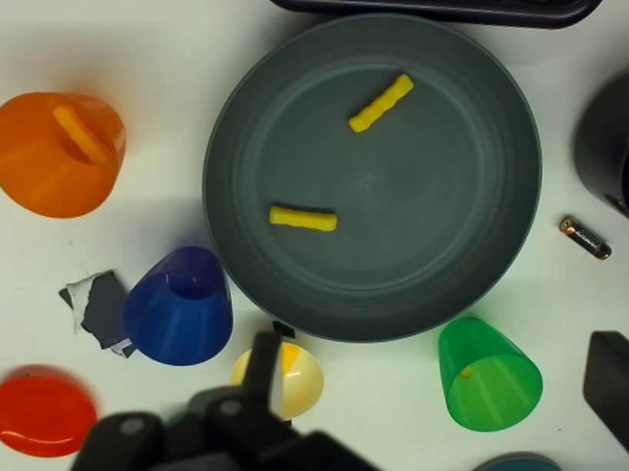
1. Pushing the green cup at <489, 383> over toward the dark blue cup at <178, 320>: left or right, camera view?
left
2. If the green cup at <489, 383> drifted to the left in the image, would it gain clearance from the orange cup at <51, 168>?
no
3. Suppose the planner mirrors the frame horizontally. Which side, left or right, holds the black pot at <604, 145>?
left
